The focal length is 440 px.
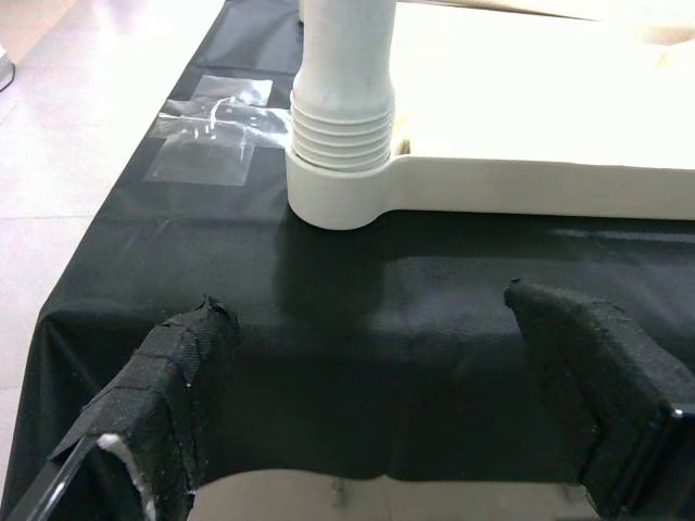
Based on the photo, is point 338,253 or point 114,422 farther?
point 338,253

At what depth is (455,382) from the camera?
227mm

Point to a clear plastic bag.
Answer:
(213, 136)

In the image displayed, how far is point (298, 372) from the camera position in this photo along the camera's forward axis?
225 millimetres

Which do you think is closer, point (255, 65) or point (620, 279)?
point (620, 279)

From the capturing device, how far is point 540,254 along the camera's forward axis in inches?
10.46

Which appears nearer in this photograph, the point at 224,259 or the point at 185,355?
the point at 185,355

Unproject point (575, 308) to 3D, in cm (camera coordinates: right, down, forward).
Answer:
(4.2, 0.9, 8.2)

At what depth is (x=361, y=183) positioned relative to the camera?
0.239 m

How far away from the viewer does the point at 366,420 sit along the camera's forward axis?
245 millimetres

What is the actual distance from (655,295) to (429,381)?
0.465 ft

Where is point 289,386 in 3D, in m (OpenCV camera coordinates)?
(-0.032, 0.066, 0.231)

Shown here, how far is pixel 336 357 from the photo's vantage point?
0.221 meters

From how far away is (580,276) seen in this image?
0.838 ft

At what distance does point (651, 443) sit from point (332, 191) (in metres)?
0.197

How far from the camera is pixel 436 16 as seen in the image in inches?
15.77

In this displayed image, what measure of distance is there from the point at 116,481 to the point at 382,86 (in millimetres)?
196
